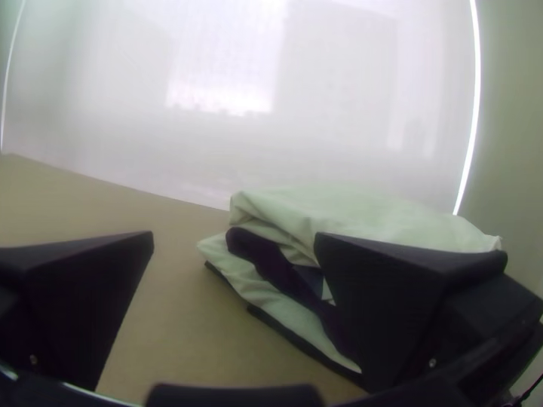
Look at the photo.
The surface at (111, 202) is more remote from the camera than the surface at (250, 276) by 17.5 cm.
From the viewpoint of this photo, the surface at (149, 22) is 55.1 cm away.
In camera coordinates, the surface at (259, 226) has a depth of 29.9 cm.
